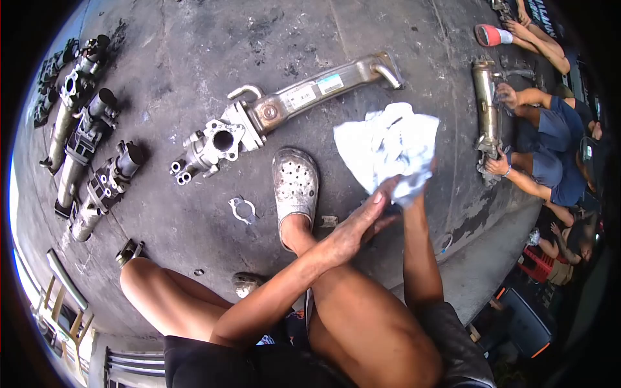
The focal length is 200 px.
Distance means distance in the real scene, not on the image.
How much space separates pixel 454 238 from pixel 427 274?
78.4 centimetres

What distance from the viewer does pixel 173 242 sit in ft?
1.703

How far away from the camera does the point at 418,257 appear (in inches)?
12.50

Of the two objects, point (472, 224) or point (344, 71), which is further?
point (472, 224)

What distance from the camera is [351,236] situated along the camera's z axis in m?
0.228

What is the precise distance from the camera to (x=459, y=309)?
0.623 metres

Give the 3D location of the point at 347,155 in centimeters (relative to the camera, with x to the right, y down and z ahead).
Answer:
(5.8, -7.6, 34.1)

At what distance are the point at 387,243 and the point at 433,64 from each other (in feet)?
2.200

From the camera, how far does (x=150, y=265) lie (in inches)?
12.66

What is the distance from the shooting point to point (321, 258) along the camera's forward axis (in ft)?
0.853

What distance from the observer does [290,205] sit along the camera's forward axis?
1.512ft

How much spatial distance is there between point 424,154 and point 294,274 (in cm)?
24.9

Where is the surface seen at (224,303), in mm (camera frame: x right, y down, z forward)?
(-212, 247, 390)

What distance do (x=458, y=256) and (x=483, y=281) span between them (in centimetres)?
23.2

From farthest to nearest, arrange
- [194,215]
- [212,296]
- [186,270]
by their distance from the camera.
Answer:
[186,270]
[194,215]
[212,296]

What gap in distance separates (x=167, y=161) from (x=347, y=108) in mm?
495

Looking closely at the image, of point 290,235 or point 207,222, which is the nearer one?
point 290,235

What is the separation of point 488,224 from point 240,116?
146.7cm

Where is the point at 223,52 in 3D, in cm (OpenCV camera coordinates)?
(-20.8, -33.8, 32.7)

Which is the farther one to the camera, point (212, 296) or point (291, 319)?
point (291, 319)

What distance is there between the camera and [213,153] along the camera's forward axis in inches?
13.50

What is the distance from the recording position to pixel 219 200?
0.497 meters

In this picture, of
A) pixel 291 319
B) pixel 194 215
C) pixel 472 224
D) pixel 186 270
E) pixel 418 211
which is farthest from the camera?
pixel 472 224
